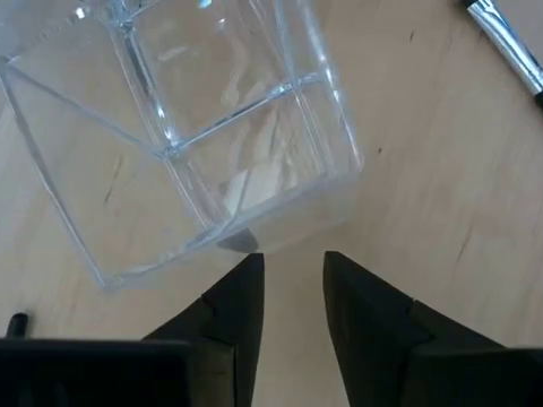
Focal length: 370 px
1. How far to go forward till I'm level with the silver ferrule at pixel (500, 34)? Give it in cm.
5.3 centimetres.
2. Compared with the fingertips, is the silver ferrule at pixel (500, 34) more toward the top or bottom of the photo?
Top.
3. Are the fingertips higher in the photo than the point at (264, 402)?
Yes.
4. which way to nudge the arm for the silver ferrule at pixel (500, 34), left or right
Right.
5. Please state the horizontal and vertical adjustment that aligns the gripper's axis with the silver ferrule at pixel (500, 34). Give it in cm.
Right: 8.3 centimetres, then up: 7.0 centimetres.
